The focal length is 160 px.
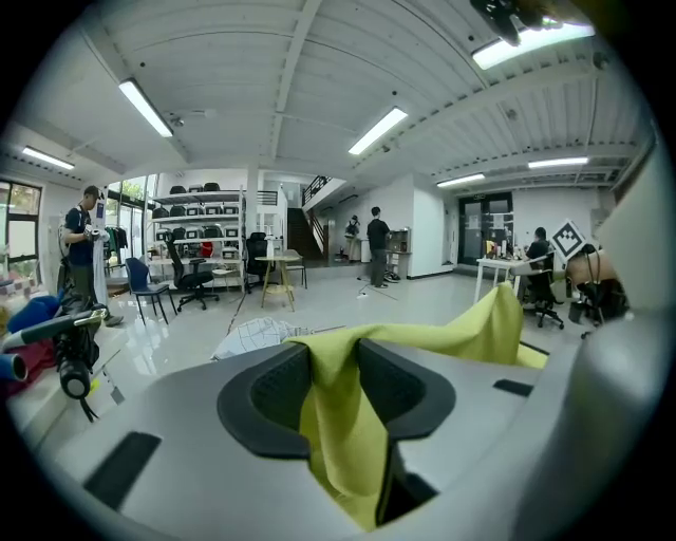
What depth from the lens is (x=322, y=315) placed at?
75.95 inches

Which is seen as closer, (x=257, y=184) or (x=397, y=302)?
(x=397, y=302)

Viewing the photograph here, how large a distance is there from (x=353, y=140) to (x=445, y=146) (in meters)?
1.762

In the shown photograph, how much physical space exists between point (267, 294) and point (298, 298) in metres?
0.597

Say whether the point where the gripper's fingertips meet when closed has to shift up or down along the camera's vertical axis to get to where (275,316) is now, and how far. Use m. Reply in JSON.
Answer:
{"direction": "down", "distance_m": 0.589}

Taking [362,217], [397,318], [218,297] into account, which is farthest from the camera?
[362,217]

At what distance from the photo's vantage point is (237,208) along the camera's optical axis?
258.2cm

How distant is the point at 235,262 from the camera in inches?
100.16

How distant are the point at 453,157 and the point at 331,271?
3844 millimetres

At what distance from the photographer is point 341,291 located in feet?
9.635

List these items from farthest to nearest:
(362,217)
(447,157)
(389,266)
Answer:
(362,217), (389,266), (447,157)

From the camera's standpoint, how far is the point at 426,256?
3.928 meters

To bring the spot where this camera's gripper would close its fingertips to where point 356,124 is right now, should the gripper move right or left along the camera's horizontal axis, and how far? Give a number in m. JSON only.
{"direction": "right", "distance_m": 0.337}

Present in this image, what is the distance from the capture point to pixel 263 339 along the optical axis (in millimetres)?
698

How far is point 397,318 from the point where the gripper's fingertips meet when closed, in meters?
1.972

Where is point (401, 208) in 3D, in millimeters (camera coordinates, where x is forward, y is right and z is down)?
(3876, 1769, -1479)

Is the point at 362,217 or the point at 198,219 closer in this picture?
the point at 198,219

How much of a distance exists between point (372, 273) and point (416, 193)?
2345mm

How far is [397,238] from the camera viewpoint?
409.2 cm

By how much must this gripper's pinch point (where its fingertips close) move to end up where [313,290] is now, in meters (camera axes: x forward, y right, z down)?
(2.842, -0.415, 0.425)

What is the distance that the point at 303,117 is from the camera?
168.7 centimetres

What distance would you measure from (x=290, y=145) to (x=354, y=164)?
1.563 metres

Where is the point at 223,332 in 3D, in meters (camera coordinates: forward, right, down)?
(1.385, -1.160, 0.707)

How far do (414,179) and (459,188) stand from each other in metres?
1.821

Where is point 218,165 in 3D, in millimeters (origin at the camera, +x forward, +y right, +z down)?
(2553, -2437, -2082)

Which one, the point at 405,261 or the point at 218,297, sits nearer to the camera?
the point at 218,297

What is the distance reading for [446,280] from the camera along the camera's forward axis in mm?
3671
